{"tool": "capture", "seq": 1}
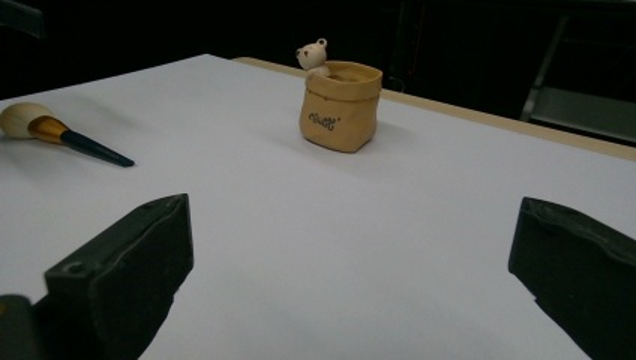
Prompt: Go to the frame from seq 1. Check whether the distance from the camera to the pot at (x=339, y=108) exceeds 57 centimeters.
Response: Nope

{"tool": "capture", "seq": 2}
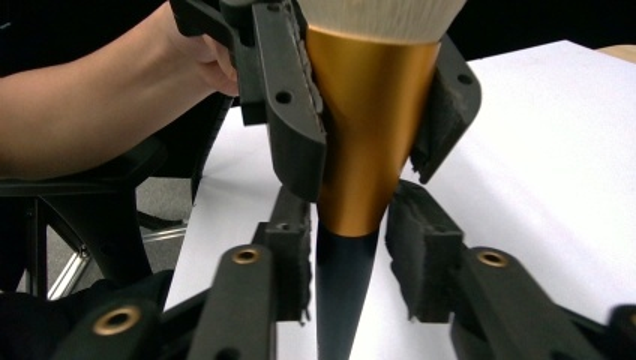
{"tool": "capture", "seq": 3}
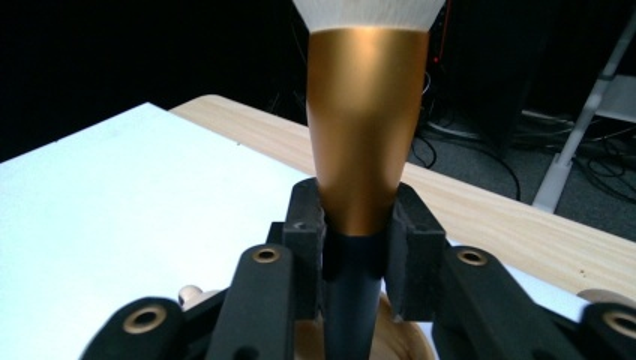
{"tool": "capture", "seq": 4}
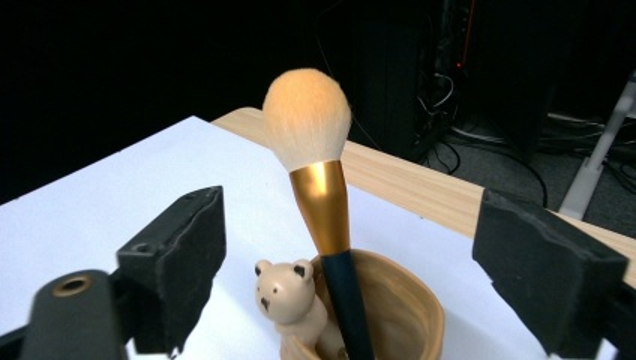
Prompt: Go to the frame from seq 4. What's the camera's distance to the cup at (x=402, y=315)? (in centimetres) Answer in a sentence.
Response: The cup at (x=402, y=315) sits 18.7 centimeters from the camera.

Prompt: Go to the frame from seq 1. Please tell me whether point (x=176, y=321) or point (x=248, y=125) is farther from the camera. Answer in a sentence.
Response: Between point (x=176, y=321) and point (x=248, y=125), the one lying at greater depth is point (x=248, y=125).

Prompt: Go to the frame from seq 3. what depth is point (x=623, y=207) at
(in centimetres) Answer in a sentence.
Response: Seen from the camera, point (x=623, y=207) lies at a depth of 115.9 centimeters.

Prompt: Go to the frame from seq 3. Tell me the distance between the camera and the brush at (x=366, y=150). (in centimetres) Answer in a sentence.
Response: The photo places the brush at (x=366, y=150) at a depth of 7.1 centimeters.

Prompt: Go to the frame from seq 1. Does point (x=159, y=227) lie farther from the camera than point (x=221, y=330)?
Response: Nope

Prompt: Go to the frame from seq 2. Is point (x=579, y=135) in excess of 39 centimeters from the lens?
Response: Nope

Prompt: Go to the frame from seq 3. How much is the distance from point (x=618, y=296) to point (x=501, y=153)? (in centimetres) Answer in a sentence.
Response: Point (x=618, y=296) and point (x=501, y=153) are 119.1 centimeters apart.

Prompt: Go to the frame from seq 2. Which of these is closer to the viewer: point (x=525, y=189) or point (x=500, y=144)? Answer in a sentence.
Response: Comparing how far point (x=525, y=189) and point (x=500, y=144) are from the camera, the nearer is point (x=525, y=189).

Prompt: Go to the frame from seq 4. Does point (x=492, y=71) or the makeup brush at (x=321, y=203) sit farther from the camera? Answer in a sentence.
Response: Seen from the camera, of point (x=492, y=71) and the makeup brush at (x=321, y=203) the further one is point (x=492, y=71).

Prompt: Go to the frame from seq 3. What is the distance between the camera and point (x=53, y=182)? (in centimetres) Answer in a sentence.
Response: Point (x=53, y=182) is at a depth of 33.1 centimeters.

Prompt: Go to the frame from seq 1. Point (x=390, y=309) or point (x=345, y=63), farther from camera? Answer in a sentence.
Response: Between point (x=390, y=309) and point (x=345, y=63), the greater distance from the camera belongs to point (x=345, y=63).

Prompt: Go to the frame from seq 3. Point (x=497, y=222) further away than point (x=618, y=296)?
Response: Yep

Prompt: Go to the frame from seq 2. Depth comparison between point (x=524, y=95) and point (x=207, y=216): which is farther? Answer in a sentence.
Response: Of point (x=524, y=95) and point (x=207, y=216), the more remote from the camera is point (x=524, y=95).

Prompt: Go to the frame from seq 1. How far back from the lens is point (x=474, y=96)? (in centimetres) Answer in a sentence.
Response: The camera sees point (x=474, y=96) at a depth of 137.3 centimeters.

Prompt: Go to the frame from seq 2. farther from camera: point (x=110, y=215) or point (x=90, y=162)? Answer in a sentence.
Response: Between point (x=110, y=215) and point (x=90, y=162), the greater distance from the camera belongs to point (x=110, y=215).

